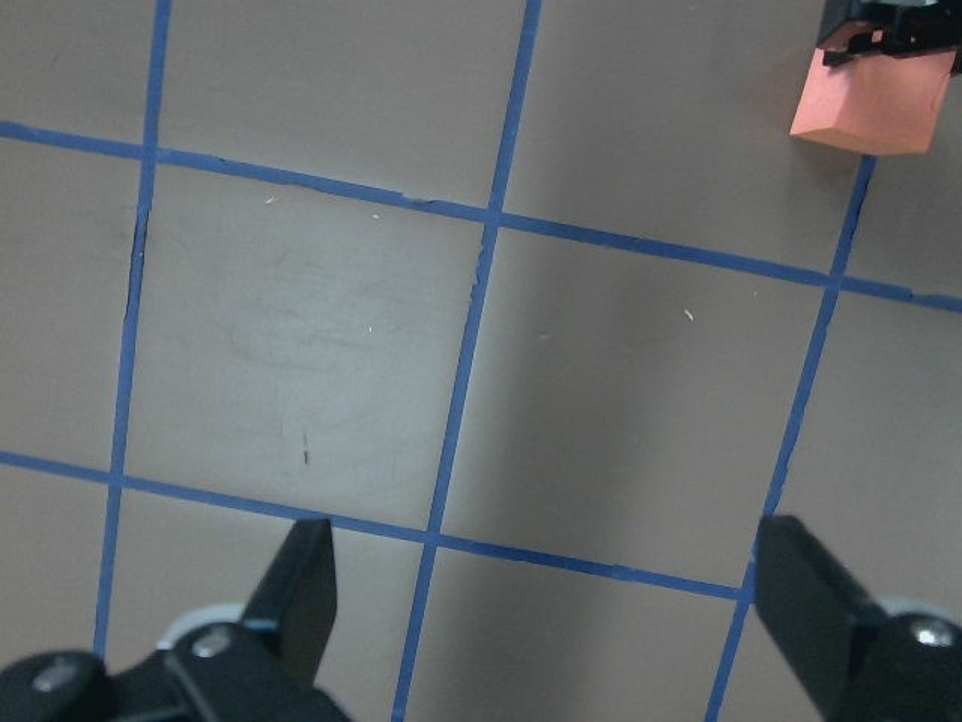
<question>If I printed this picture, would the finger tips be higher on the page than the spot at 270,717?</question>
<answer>Yes</answer>
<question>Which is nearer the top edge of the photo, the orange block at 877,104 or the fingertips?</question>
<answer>The orange block at 877,104</answer>
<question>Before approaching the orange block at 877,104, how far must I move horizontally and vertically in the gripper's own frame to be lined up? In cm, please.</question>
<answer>Right: 20.5 cm / up: 13.2 cm</answer>
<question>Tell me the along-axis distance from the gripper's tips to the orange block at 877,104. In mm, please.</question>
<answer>About 285 mm</answer>
